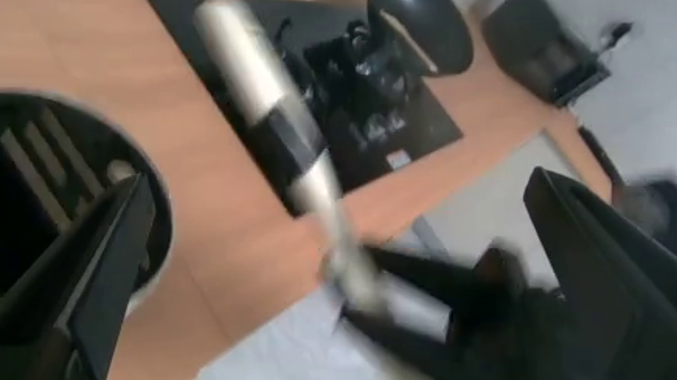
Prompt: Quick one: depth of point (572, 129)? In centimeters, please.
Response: 192.6 centimeters.

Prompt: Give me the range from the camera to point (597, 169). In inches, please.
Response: 73.4 inches.

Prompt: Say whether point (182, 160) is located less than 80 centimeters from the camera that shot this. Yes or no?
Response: Yes.

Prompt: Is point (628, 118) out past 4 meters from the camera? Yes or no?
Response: No.

